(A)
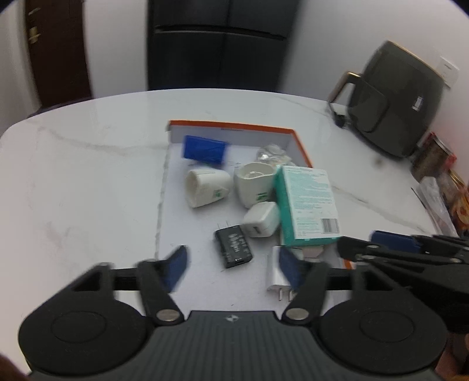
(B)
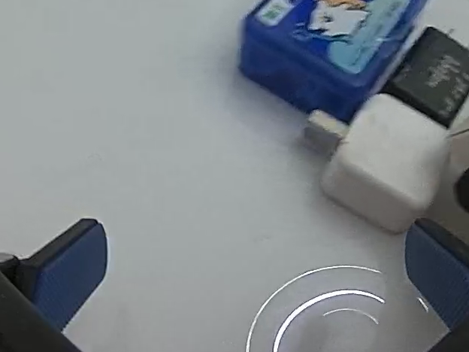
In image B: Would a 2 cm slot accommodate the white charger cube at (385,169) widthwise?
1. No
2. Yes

1. No

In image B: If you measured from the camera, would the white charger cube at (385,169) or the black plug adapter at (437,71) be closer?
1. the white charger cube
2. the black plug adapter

1. the white charger cube

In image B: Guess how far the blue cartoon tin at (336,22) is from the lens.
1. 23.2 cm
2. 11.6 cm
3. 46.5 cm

1. 23.2 cm

